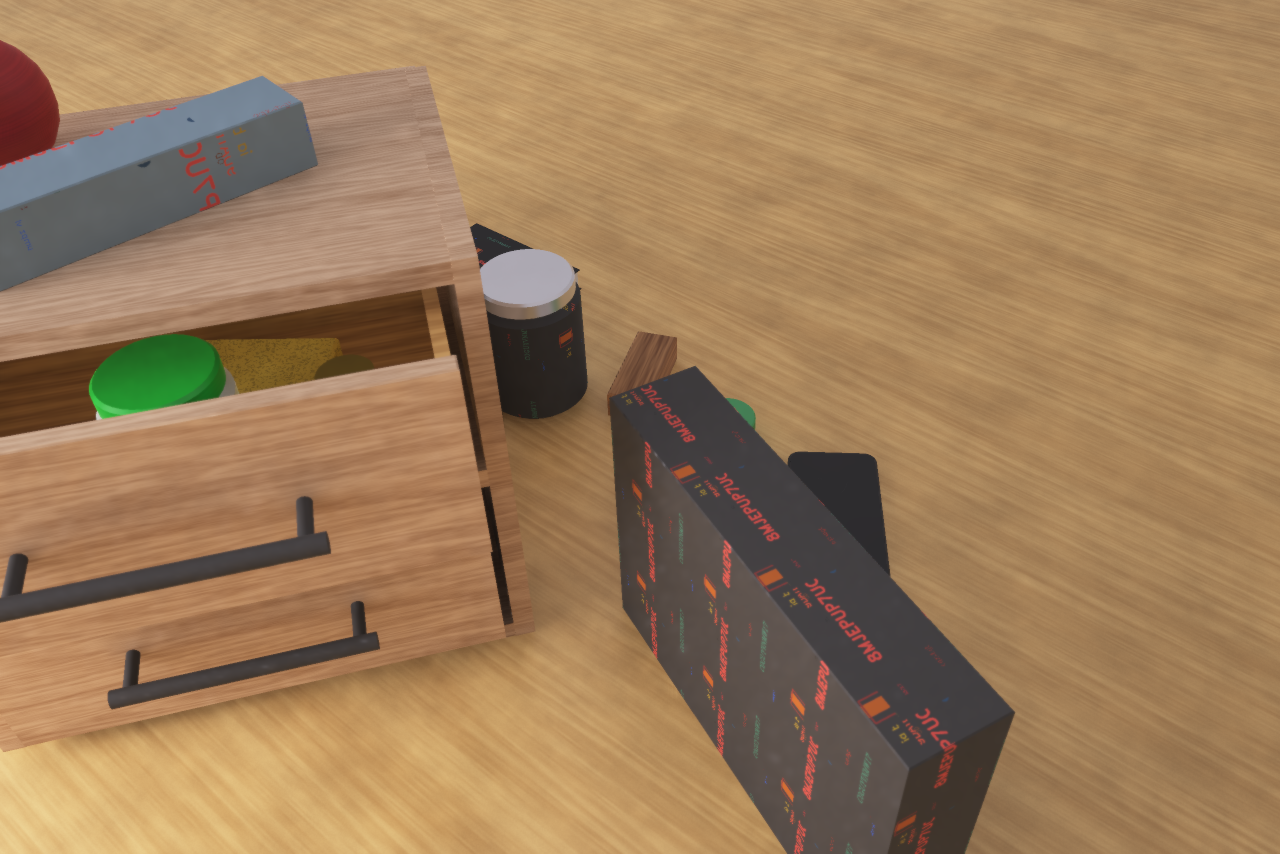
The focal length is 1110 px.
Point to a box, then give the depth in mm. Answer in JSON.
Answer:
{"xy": [793, 637], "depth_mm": 515}

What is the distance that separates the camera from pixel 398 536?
1.866ft

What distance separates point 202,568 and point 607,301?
582mm

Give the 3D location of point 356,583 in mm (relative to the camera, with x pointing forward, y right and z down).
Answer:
(661, -169, 94)

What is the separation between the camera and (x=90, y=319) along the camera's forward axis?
1.701ft

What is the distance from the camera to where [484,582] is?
2.261ft

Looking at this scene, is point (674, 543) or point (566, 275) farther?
point (566, 275)

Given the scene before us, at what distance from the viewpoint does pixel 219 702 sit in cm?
70.0

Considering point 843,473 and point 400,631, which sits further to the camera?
point 843,473

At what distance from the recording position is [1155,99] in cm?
128.9

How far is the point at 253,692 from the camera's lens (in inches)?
27.63

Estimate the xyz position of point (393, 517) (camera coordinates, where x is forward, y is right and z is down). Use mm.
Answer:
(559, -125, 46)

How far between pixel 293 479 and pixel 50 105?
265 mm

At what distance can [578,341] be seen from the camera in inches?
34.75

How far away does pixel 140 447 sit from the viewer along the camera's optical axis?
1.612 feet

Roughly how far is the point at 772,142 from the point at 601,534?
61.0 centimetres

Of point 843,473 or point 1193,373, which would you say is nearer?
point 843,473

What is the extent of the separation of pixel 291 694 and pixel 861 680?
40.5cm
